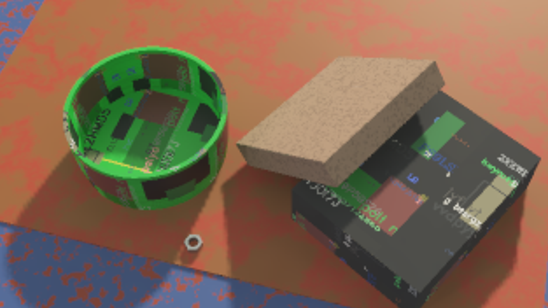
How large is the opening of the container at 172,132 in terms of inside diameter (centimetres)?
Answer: 9.4 cm.
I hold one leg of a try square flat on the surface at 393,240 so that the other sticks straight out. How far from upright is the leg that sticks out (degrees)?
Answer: 0 deg.
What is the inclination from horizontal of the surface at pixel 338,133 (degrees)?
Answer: 36 deg.
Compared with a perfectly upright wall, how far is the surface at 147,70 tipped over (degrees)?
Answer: 3 deg.
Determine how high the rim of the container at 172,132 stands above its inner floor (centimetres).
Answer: 3.7 cm.
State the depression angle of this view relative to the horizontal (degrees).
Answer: 57 deg.
